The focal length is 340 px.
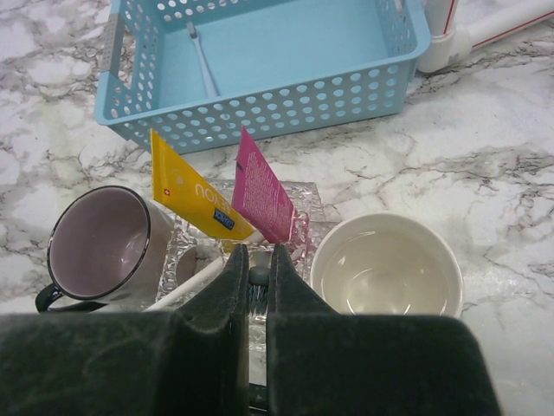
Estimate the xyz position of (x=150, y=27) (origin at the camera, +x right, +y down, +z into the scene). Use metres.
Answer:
(-0.159, -0.224, 0.412)

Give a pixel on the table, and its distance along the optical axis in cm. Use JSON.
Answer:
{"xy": [485, 156], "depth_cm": 29.9}

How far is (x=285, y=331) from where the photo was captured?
3.8cm

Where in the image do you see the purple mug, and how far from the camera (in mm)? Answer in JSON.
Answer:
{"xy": [102, 245], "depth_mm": 305}

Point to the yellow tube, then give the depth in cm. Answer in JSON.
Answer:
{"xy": [192, 202], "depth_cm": 20.6}

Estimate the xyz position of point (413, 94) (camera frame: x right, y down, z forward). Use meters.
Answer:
(0.133, -0.115, 0.337)

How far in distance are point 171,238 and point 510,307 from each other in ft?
0.856

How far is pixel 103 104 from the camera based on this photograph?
0.312m

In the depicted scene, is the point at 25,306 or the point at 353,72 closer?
the point at 353,72

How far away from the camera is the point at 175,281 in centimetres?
23.7

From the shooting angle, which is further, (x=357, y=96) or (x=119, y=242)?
(x=119, y=242)

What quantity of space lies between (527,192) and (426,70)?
0.147 m

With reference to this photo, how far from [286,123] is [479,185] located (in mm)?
184

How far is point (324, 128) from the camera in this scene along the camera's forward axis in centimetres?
34.7

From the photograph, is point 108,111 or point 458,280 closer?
point 458,280

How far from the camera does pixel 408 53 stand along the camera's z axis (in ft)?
0.931

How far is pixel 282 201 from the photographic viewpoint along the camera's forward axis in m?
0.217

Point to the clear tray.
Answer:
(305,198)

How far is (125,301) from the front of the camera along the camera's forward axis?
0.261m

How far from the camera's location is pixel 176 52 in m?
0.431

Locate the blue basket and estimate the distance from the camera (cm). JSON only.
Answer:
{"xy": [286, 107], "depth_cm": 30.8}

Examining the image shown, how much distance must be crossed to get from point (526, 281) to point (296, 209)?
189 mm
